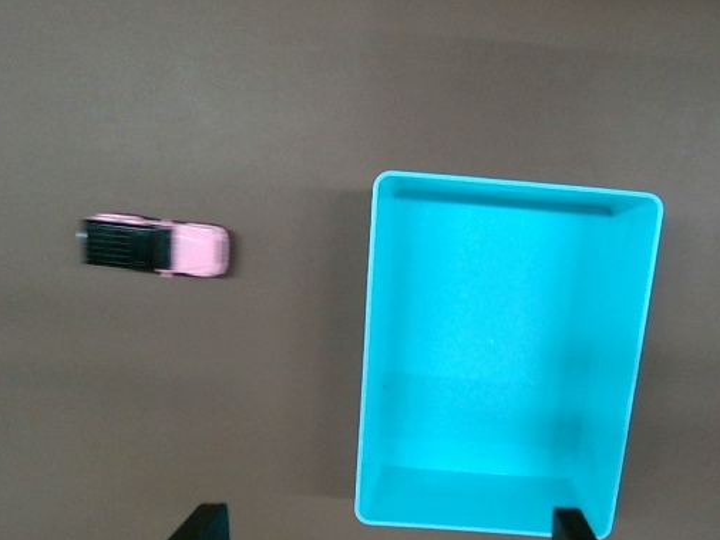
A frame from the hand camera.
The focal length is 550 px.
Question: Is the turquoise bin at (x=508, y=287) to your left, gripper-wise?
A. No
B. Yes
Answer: A

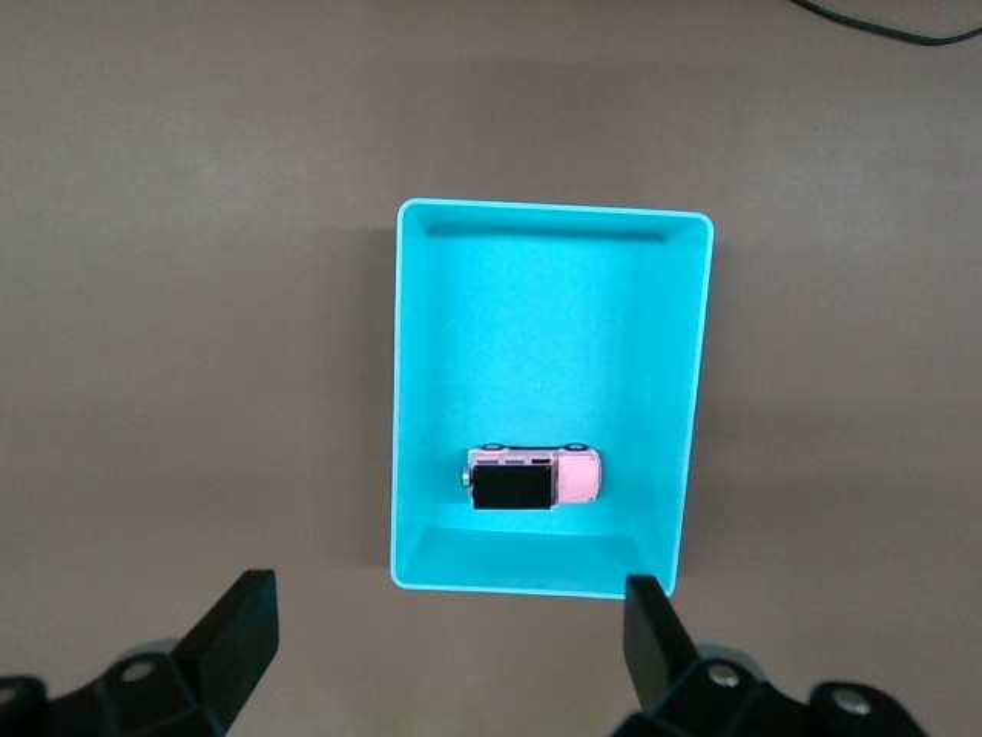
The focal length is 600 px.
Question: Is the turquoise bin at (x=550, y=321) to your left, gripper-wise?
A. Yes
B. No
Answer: B

